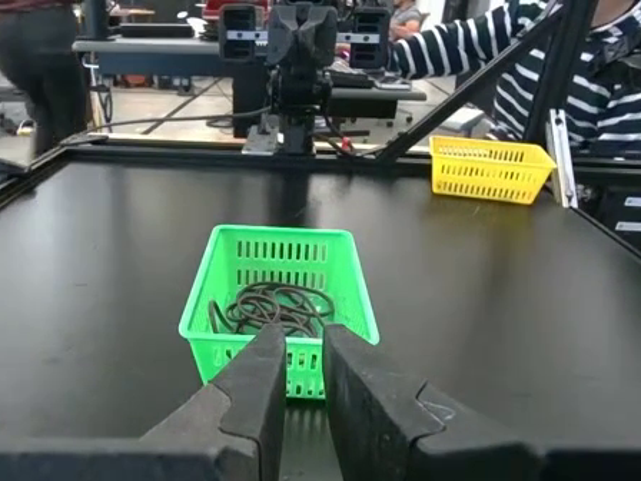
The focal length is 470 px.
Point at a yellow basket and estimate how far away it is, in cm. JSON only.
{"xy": [495, 171], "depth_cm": 60.3}
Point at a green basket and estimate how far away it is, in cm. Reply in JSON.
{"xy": [298, 256], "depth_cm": 39.4}
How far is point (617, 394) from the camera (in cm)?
29.8
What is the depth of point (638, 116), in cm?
76.9
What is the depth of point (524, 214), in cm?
56.3
